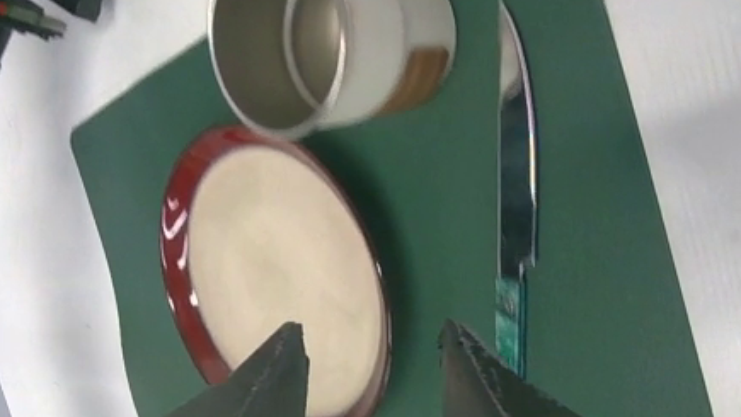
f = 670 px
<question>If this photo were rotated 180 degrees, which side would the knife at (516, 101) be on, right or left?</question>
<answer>Left</answer>
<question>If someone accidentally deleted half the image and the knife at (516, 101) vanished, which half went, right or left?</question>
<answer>Right</answer>
